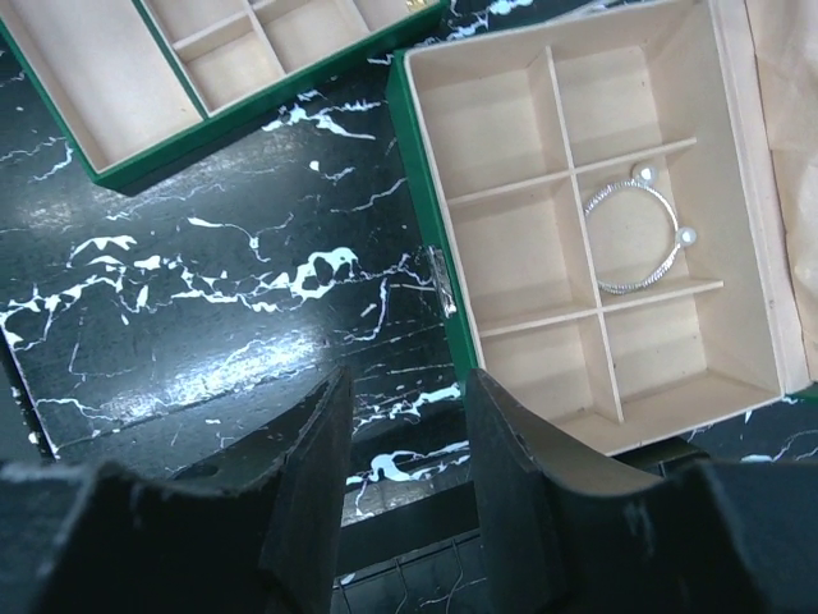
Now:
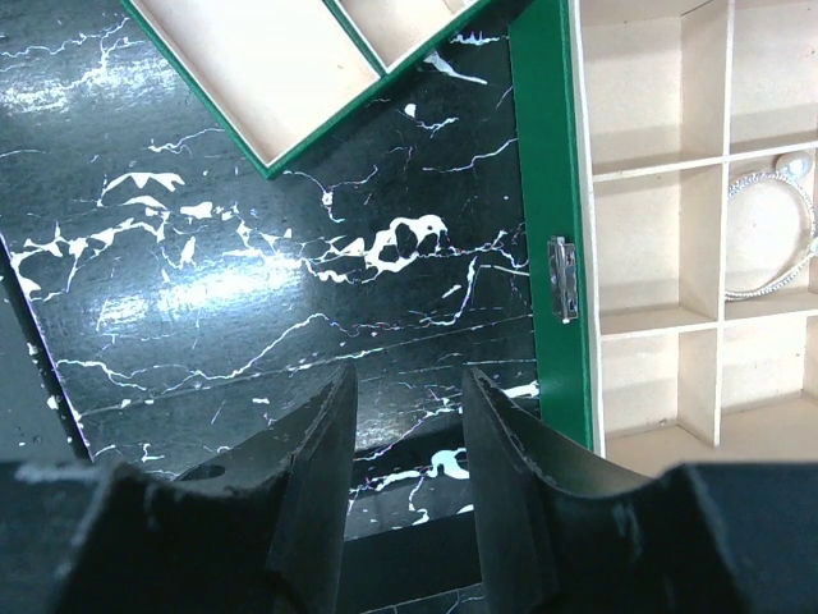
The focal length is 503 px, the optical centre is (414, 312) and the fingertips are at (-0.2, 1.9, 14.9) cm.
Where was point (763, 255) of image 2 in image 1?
[641, 251]
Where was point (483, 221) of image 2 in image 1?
[388, 248]
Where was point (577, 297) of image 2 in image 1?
[452, 296]
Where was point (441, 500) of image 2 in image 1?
[386, 503]
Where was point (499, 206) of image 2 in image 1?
[399, 234]
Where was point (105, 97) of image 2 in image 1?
[70, 182]
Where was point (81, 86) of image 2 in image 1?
[51, 176]
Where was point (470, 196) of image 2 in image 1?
[374, 228]
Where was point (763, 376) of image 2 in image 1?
[667, 359]
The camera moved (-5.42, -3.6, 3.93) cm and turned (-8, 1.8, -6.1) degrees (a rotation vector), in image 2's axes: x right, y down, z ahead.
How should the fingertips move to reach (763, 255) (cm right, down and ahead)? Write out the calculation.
Match in image 1: (641, 251)
Lens distortion: small
Without the rotation = (641, 251) rotated by (8, -1.8, 6.1) degrees = (636, 204)
Shift in x = 636 - 763 = -127 px
Pixels from centre = 636 - 414 = 222 px
Depth = (focal length * move right - pixels from centre * move ahead) / shift = (503 * (-5.42) - 222 * 3.93) / (-127) = (-2726.26 - 872.46) / (-127) = -3598.72 / (-127) = 28.3 cm
Right of the camera ≈ 20.0 cm
Down from the camera ≈ -3.3 cm
Offset = (right, down, depth) - fingertips = (20.0, -3.3, 28.3) - (-0.2, 1.9, 14.9) = (20.2, -5.2, 13.4) cm
Between the fingers? no
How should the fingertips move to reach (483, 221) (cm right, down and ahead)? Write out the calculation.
Match in image 1: (388, 248)
Lens distortion: small
Without the rotation = (388, 248) rotated by (8, -1.8, 6.1) degrees = (382, 171)
Shift in x = 382 - 483 = -101 px
Pixels from centre = 382 - 414 = -32 px
Depth = (focal length * move right - pixels from centre * move ahead) / shift = (503 * (-5.42) - (-32) * 3.93) / (-101) = (-2726.26 - (-125.76)) / (-101) = -2600.5 / (-101) = 25.7 cm
Right of the camera = (x - centre x) * depth / focal length = (483 - 414) * 25.7 / 503 = 3.5 cm
Down from the camera = (y - centre y) * depth / focal length = (221 - 312) * 25.7 / 503 = -4.6 cm
Offset = (right, down, depth) - fingertips = (3.5, -4.6, 25.7) - (-0.2, 1.9, 14.9) = (3.7, -6.5, 10.8) cm
Between the fingers? no
